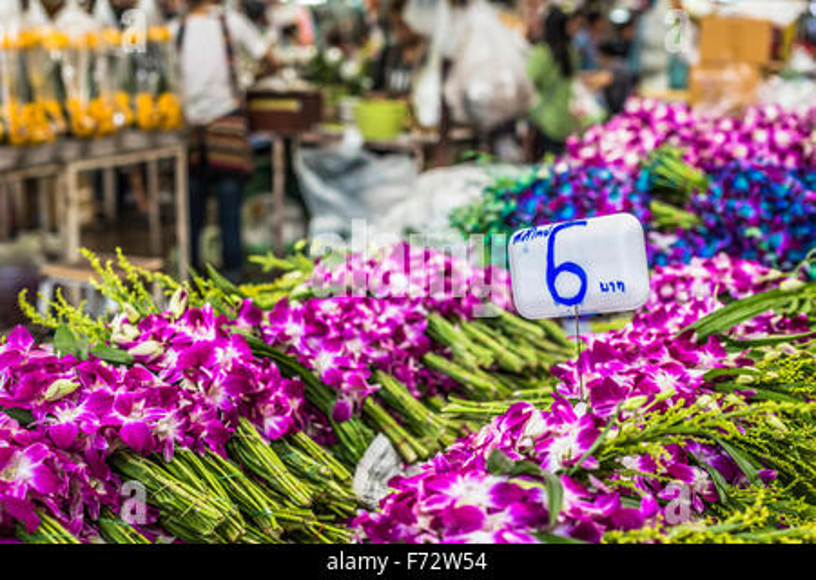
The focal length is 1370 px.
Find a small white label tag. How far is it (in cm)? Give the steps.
Position in the image: (579, 267)
Edges: (510, 276), (644, 258)
Apparent span = √((644 − 510)² + (276 − 258)²) = 135 px
Physical span ≈ 12.5 cm
Depth = focal length × physical span ÷ apparent span = 1370 × 12.5 ÷ 135 = 126.9 cm
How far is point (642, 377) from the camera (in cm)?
130.0
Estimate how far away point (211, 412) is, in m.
1.30
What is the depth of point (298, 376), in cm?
146.6
